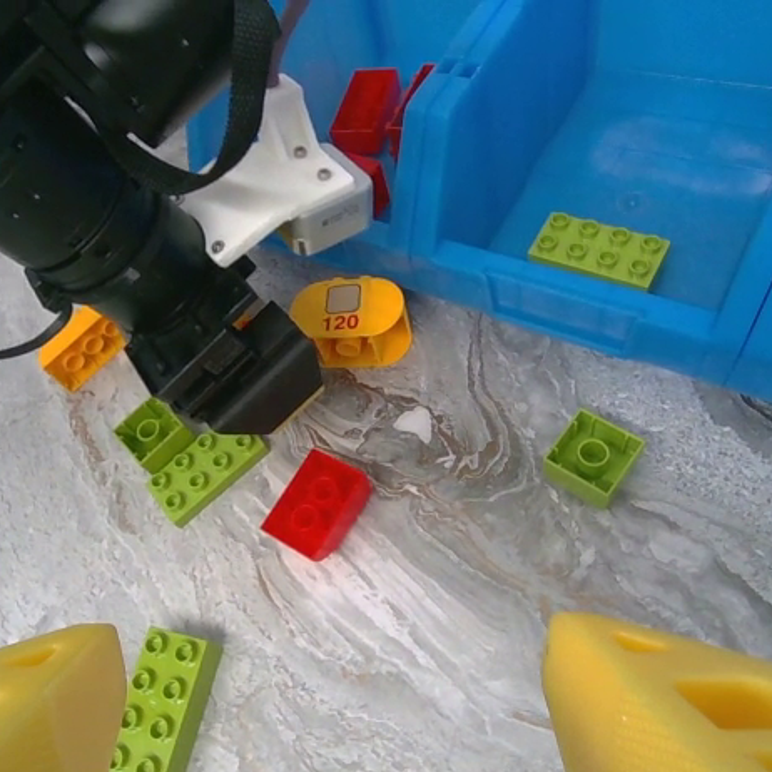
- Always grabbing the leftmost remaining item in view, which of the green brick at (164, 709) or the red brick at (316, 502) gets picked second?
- The red brick
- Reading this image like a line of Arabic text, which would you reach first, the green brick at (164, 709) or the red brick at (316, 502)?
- The red brick
